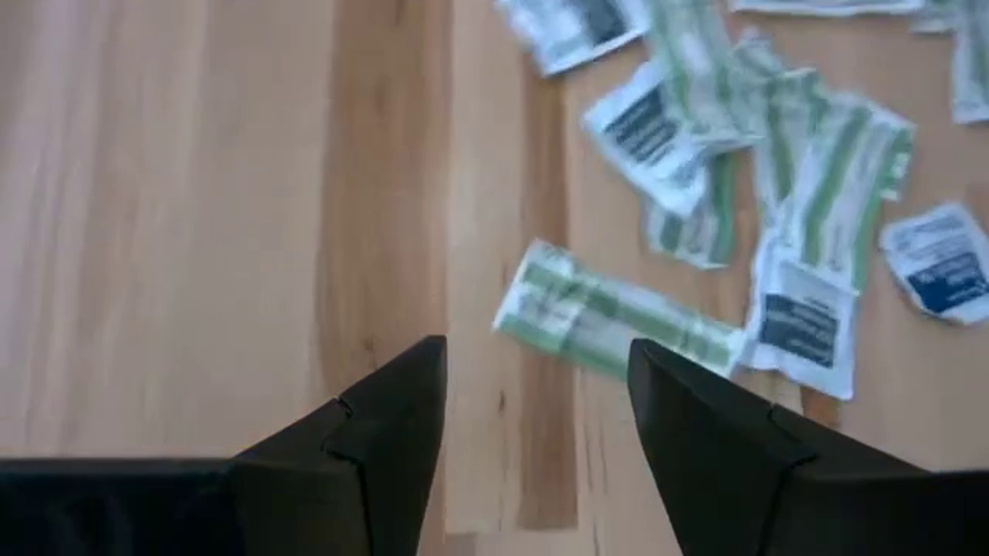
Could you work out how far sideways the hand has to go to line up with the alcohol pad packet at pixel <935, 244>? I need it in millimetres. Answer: 172 mm right.
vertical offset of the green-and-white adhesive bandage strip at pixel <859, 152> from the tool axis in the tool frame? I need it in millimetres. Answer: 36 mm up.
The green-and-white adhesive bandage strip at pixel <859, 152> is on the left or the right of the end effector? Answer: Right.
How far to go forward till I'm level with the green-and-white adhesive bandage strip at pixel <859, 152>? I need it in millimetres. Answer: 117 mm.
